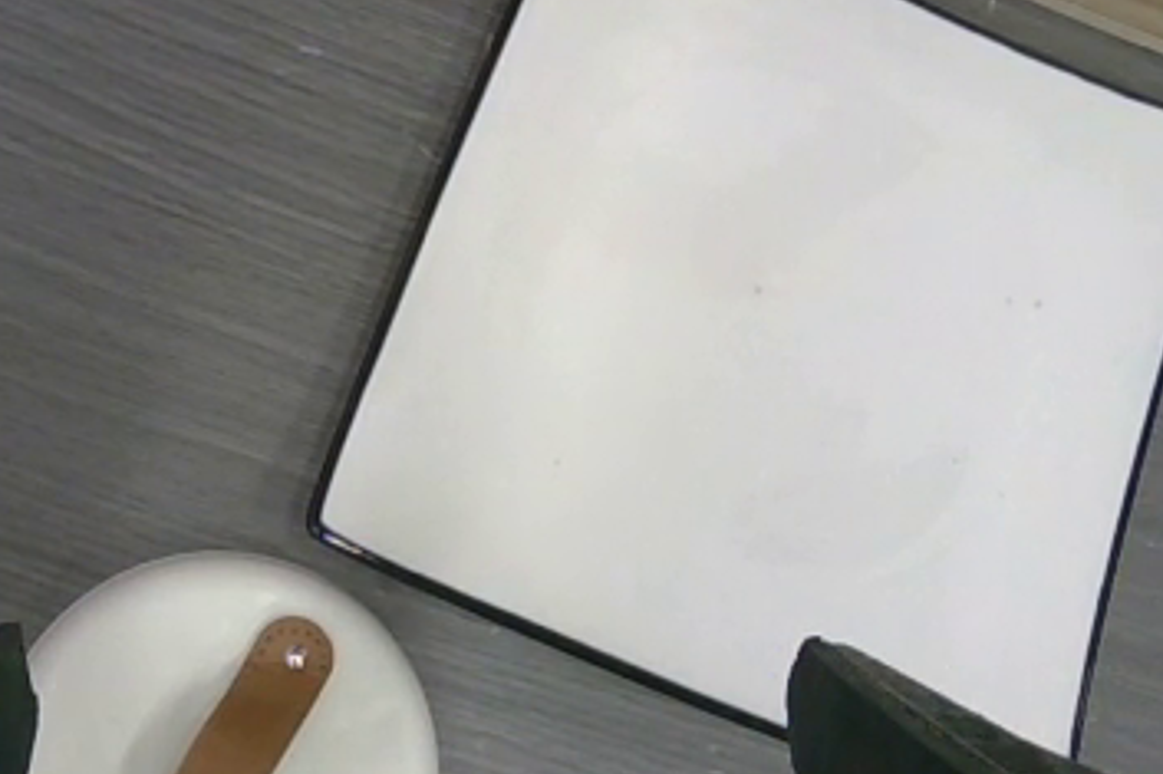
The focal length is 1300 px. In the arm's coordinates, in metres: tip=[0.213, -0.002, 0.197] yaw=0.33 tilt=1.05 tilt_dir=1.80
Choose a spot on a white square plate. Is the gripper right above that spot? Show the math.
White square plate: at (779, 327)
Going straight down, the gripper lands at: (293, 689)
Error right in the picture ≈ 0.131 m
Error up in the picture ≈ 0.101 m
Picture right, in the arm's axes = (cos(yaw), sin(yaw)) = (cos(0.33), sin(0.33)) = (0.946, 0.324)
Picture up, in the arm's axes = (-sin(yaw), cos(yaw)) = (-0.324, 0.946)
Move = error right × picture right + error up × picture up = 0.131 × (0.946, 0.324) + 0.101 × (-0.324, 0.946) = (0.091, 0.138) m
Target = tip + move = (0.213, -0.002) + (0.091, 0.138) = (0.304, 0.136) m
Distance to move = √(0.091² + 0.138²) = 0.165 m
Lined up (within 0.02 m)? 0.165 ≥ 0.02, so no
